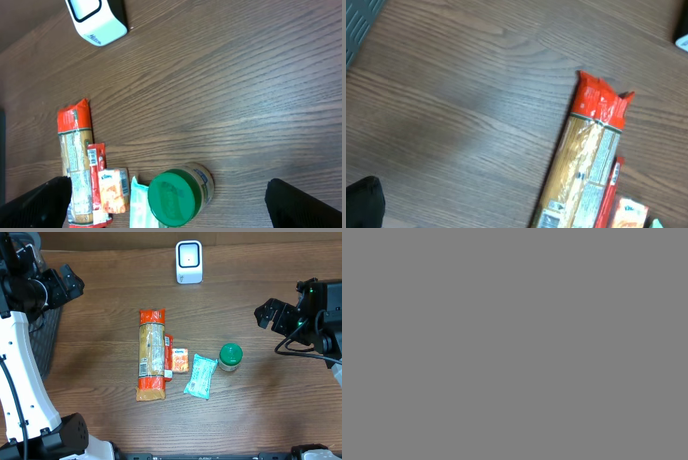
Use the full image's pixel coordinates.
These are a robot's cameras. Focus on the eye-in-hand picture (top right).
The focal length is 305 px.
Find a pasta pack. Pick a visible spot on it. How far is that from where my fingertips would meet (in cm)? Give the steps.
Where the fingertips would meet: at (536, 193), depth ≈ 9.5 cm
Pasta pack: at (589, 175), depth ≈ 41.6 cm
Forward = object depth - fingertip depth = 41.6 - 9.5 = 32.1 cm
Right of the fingertips ≈ 6.9 cm
Down from the fingertips ≈ 8.8 cm
Total distance = √(forward² + right² + down²) = √(32.1² + 6.9² + 8.8²) = 34.0 cm
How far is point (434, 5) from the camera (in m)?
0.41
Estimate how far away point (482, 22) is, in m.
0.42
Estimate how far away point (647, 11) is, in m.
0.50
